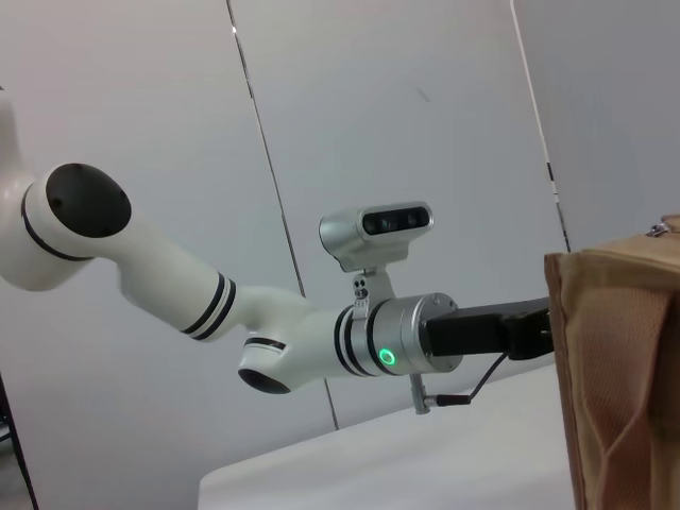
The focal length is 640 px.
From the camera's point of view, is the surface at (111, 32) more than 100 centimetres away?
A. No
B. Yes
A.
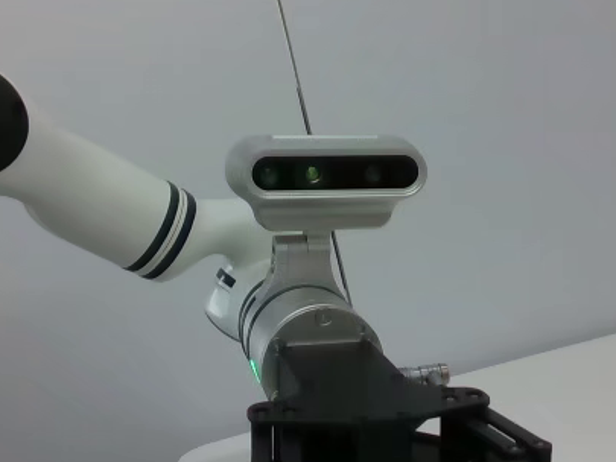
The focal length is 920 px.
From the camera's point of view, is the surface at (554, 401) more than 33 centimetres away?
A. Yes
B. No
A.
